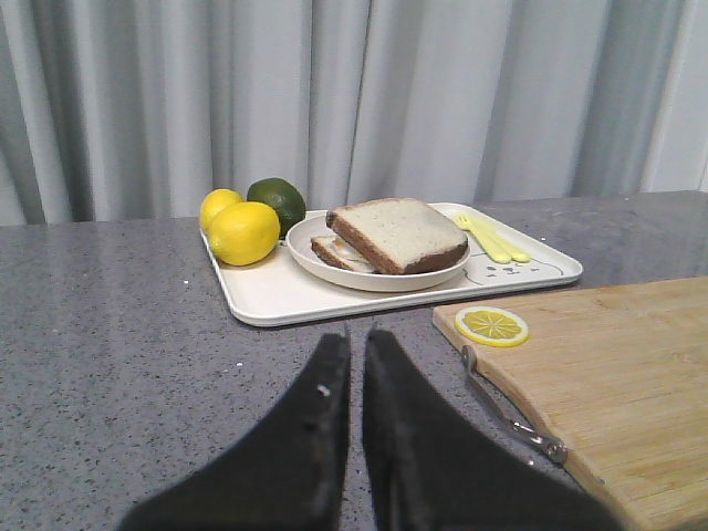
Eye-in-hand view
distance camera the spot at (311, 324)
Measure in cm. 47.0 centimetres.
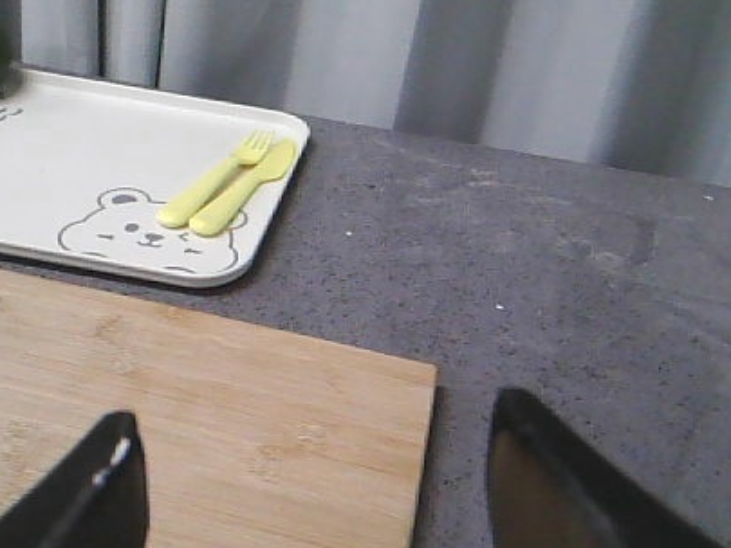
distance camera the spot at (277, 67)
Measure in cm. 80.9 centimetres.
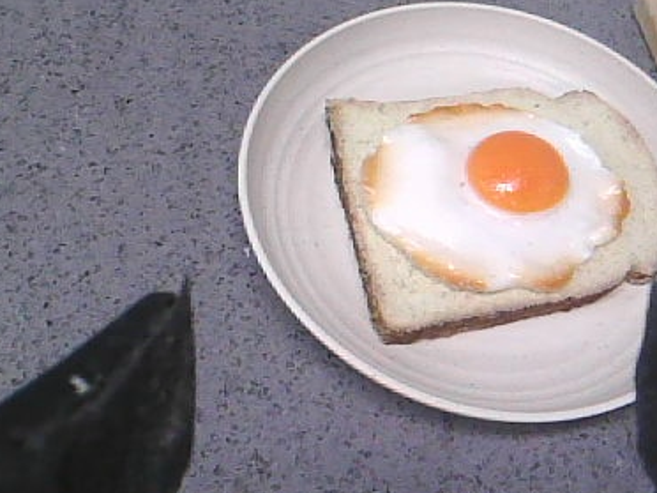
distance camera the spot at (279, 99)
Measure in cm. 35.6 centimetres.
